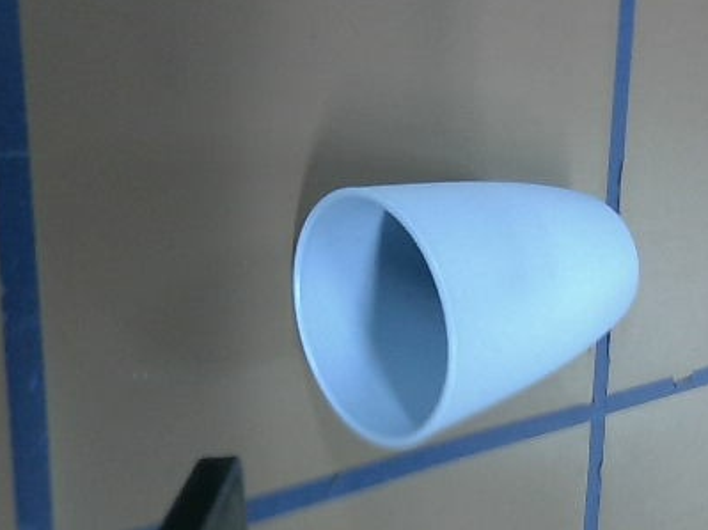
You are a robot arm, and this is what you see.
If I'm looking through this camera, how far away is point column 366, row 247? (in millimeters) 274 millimeters or so.
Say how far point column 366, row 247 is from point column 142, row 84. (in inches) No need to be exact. Just about 3 inches.
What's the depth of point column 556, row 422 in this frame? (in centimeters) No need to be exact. The depth is 34 centimeters.
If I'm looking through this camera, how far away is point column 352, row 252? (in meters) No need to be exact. Roughly 0.27 meters.
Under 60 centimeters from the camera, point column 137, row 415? Yes
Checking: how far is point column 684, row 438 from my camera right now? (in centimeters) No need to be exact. The depth is 40 centimeters.
